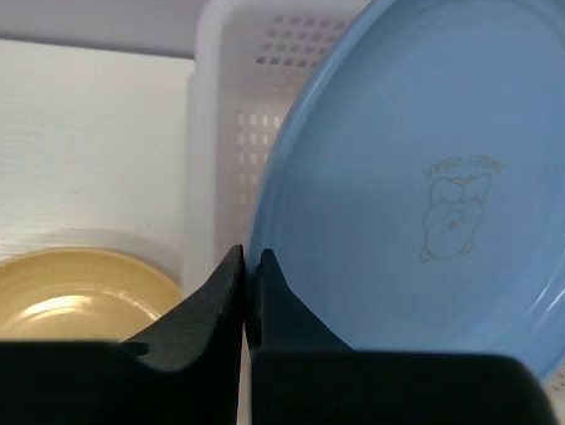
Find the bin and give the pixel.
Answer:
(236, 82)

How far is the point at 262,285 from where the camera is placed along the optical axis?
0.109m

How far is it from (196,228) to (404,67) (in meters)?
0.148

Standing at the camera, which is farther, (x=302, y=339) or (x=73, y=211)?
(x=73, y=211)

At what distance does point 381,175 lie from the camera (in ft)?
0.572

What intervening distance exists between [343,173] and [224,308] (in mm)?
84

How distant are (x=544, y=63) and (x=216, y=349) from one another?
0.173 metres

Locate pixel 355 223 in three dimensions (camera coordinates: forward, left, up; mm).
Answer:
(177, -26, -4)

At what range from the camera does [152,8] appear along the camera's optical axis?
1.022 ft

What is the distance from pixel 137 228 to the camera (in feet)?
1.137

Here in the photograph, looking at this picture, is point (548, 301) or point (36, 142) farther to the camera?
point (36, 142)

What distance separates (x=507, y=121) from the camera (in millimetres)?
188

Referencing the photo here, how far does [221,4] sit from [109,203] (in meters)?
0.158

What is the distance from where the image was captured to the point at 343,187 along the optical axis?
168mm

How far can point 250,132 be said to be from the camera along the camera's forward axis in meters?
0.379

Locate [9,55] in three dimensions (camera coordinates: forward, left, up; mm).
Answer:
(332, 192, 111)

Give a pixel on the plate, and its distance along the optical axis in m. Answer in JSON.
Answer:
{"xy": [472, 144], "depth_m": 0.186}

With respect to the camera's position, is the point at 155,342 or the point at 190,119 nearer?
the point at 155,342

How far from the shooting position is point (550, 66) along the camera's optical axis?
7.31 inches
